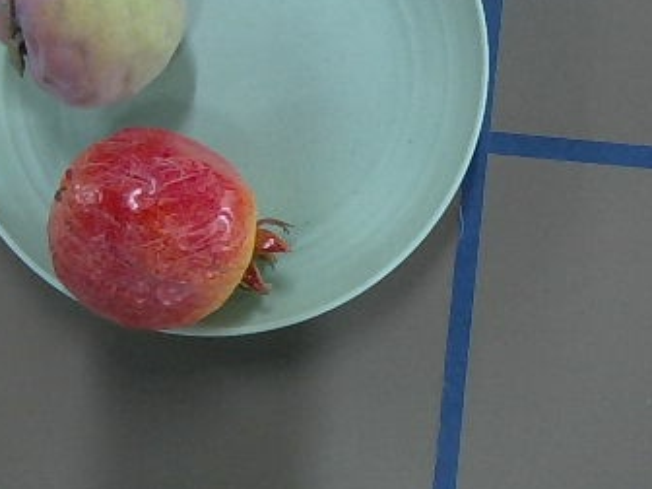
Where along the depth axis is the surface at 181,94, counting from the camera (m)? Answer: 0.409 meters.
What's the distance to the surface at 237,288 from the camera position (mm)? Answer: 391 millimeters.
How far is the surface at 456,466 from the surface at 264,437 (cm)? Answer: 8.7 centimeters.
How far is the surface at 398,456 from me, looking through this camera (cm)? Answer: 40.0 centimeters.
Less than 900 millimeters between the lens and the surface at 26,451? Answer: Yes.
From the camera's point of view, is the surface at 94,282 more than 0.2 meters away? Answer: Yes.
